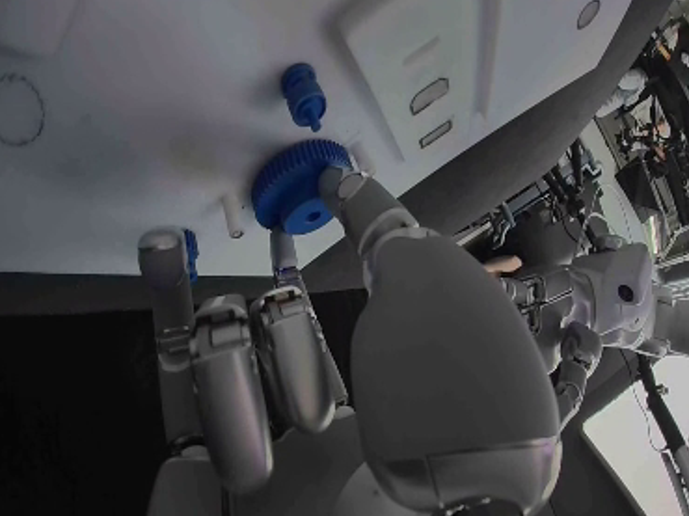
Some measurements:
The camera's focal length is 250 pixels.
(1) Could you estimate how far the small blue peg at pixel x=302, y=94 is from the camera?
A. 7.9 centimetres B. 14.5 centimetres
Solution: A
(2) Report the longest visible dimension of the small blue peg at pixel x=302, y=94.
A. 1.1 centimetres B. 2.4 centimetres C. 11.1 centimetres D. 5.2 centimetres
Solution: B
